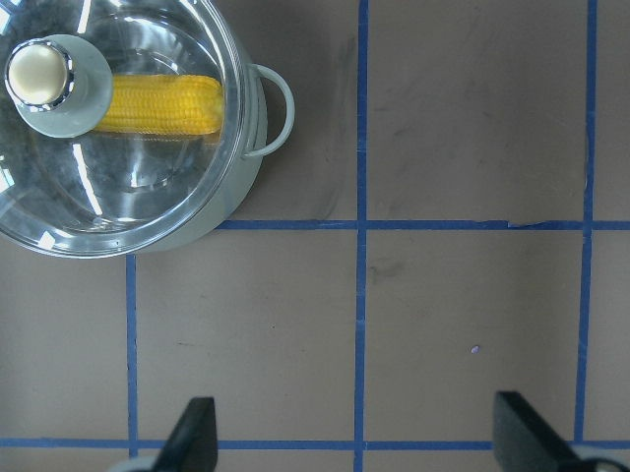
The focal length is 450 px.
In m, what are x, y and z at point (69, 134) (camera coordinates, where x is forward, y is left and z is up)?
(0.308, 0.171, 0.067)

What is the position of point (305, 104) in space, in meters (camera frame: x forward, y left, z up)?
(0.468, 0.016, 0.132)

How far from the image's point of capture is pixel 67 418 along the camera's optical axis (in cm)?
48.9

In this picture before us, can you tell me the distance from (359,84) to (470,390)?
1.127ft

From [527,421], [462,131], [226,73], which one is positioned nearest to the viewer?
[527,421]

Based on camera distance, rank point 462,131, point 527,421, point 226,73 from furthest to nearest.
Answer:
point 462,131 > point 226,73 > point 527,421

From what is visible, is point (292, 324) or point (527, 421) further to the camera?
point (292, 324)

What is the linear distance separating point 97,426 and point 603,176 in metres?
0.598

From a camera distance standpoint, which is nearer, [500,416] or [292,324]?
[500,416]

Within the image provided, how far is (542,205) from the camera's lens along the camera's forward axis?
18.59 inches

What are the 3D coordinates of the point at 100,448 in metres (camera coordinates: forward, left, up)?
(0.491, 0.239, -0.234)

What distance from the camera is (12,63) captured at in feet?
0.918

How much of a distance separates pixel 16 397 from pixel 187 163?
326 millimetres

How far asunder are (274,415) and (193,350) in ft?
0.364

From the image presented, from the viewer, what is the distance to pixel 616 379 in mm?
483

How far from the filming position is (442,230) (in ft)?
1.558

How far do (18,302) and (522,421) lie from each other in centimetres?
52.4

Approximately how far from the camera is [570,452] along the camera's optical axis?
0.104 metres

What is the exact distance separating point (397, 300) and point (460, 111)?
20.6 centimetres

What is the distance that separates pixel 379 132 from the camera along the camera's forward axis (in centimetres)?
46.9

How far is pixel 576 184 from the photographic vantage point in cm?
47.1

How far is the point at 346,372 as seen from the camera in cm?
48.4

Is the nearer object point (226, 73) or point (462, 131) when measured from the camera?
point (226, 73)
